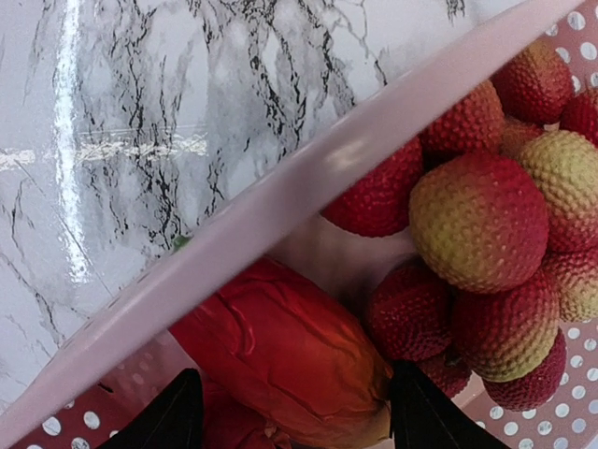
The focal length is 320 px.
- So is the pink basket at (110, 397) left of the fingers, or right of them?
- left
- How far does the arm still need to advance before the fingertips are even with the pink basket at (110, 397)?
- approx. 0.4 inches
